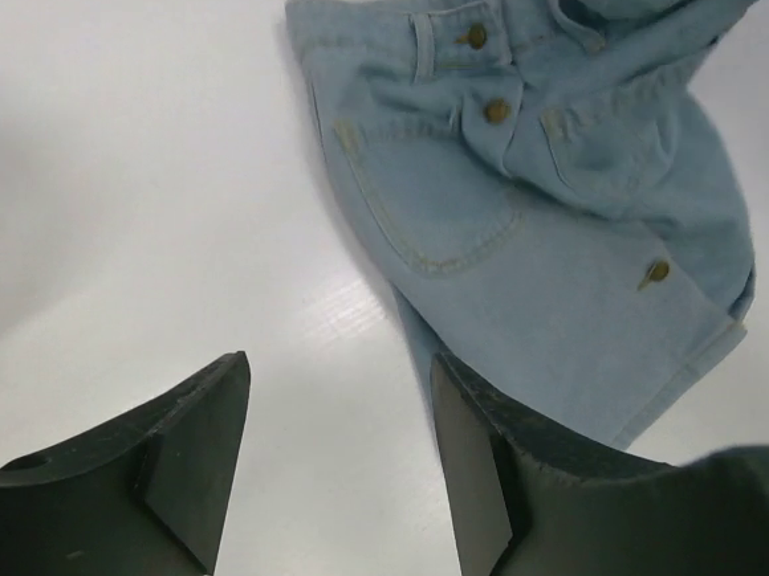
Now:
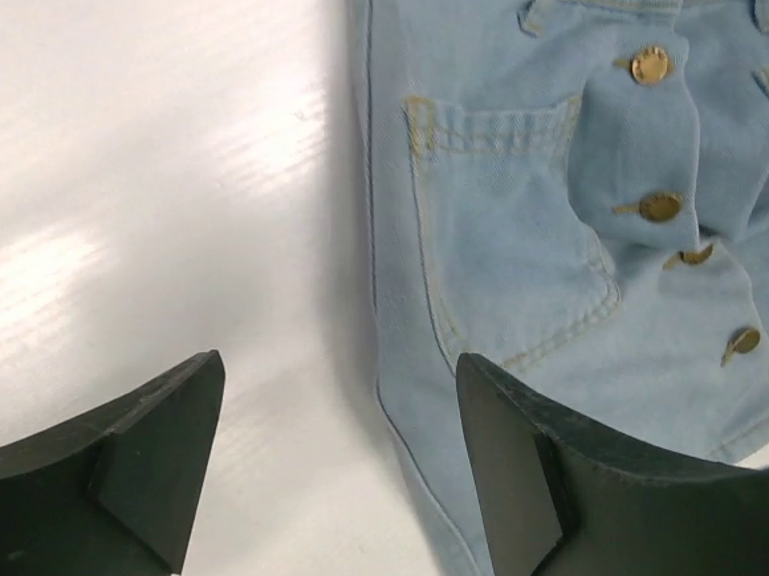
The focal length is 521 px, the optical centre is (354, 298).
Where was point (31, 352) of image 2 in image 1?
hidden
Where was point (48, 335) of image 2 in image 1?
hidden
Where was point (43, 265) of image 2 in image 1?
hidden
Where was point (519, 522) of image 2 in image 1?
on the gripper
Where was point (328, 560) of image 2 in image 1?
out of view
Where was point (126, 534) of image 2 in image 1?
on the gripper
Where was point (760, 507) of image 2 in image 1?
on the gripper
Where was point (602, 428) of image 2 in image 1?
on the gripper
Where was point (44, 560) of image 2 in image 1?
on the gripper
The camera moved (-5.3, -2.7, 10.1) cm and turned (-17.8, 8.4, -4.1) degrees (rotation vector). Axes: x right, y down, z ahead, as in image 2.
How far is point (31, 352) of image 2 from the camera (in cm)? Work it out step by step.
Same point in image 1: hidden, so can't triangulate
Estimated depth ≈ 18.4 cm
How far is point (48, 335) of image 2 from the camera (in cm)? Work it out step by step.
Same point in image 1: hidden, so can't triangulate
Estimated depth ≈ 18.6 cm
